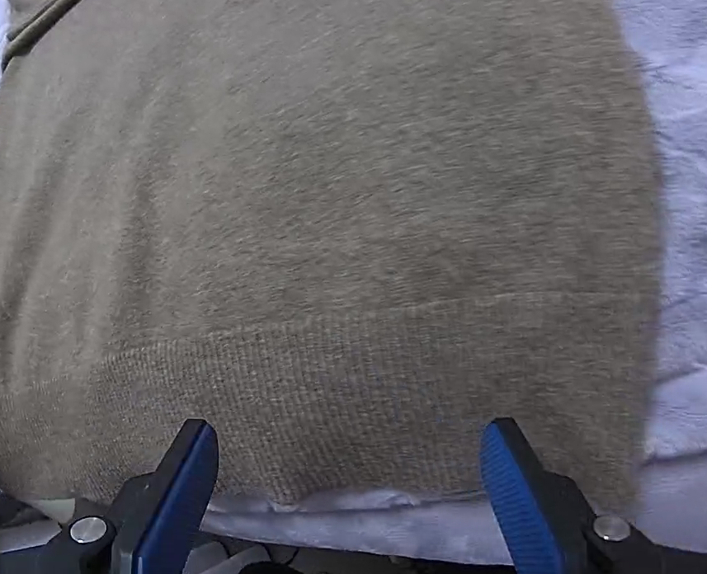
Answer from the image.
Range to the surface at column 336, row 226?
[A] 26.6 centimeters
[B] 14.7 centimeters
B

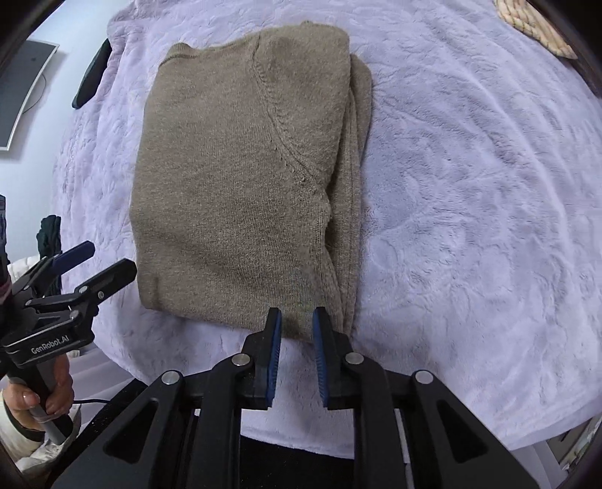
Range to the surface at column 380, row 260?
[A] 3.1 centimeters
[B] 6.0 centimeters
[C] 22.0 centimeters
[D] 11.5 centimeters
D

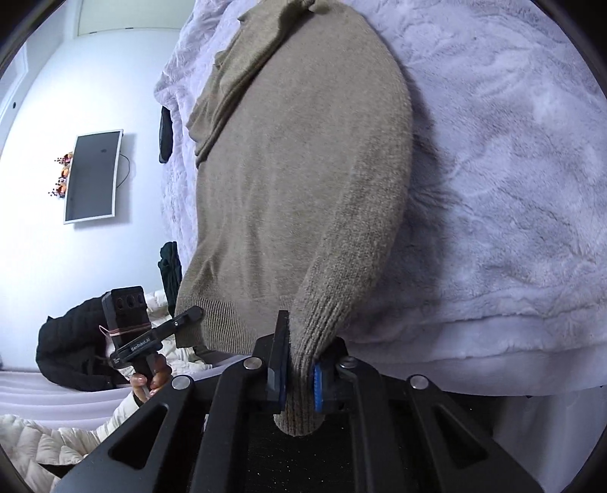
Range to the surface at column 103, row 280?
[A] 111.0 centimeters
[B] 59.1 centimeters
A

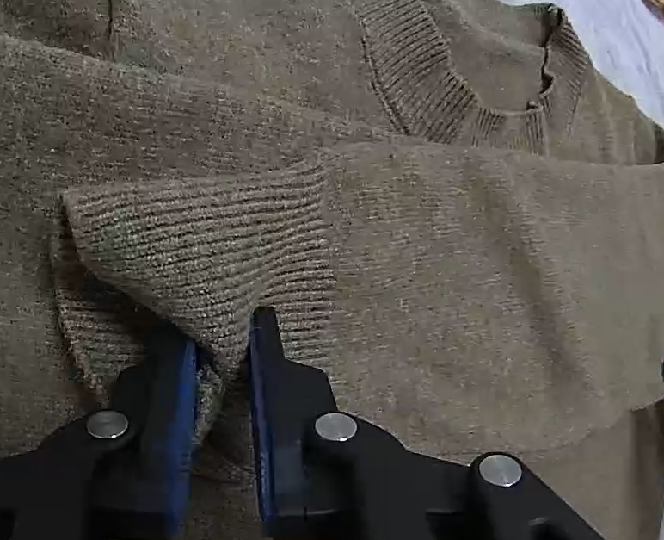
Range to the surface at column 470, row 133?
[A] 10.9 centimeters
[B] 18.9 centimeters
B

